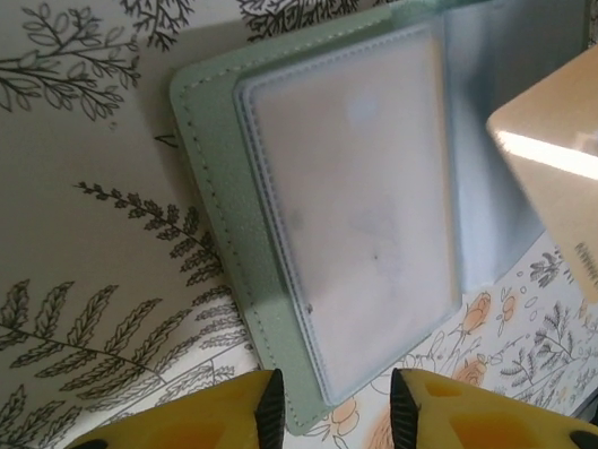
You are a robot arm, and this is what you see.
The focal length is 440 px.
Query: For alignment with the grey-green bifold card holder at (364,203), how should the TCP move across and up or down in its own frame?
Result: Move 7 mm right and 28 mm up.
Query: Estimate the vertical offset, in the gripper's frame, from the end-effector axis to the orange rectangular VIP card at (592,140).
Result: Move 42 mm up.
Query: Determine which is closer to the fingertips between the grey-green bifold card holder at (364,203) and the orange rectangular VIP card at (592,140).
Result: The grey-green bifold card holder is nearer.
